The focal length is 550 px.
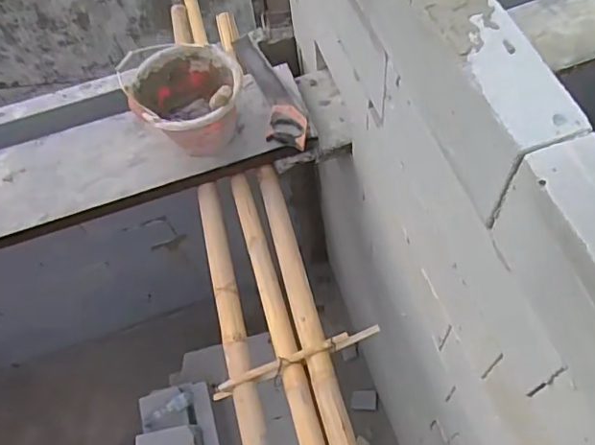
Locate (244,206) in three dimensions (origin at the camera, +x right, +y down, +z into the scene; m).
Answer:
(-0.153, -0.046, 1.584)

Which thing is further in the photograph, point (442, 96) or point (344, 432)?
point (344, 432)

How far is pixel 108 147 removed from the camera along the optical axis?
5.325 feet

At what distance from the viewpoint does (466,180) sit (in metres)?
0.84

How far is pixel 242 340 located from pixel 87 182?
0.66m

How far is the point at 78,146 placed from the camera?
1.62 m

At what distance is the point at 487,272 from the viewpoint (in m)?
0.88

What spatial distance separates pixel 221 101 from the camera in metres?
1.35

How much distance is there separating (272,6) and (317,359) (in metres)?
1.23

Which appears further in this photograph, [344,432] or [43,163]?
[43,163]

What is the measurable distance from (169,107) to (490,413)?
1173mm

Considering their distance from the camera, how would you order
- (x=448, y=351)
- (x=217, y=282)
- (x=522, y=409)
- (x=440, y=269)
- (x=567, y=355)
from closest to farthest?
(x=567, y=355)
(x=522, y=409)
(x=440, y=269)
(x=448, y=351)
(x=217, y=282)

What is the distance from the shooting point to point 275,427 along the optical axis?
2511 millimetres

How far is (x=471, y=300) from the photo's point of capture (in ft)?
3.24

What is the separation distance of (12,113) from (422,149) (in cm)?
154.3

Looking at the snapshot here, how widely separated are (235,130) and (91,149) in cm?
43.3

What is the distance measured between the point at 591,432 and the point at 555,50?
4.814 feet

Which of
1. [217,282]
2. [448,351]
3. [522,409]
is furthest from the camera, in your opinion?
[217,282]

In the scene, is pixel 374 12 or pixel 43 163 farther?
pixel 43 163

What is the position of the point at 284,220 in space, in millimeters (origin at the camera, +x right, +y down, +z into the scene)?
(-35, -7, 1510)

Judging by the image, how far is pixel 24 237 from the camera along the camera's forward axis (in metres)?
1.54

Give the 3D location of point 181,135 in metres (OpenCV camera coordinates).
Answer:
(-0.323, -0.243, 1.537)

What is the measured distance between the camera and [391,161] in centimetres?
123.0
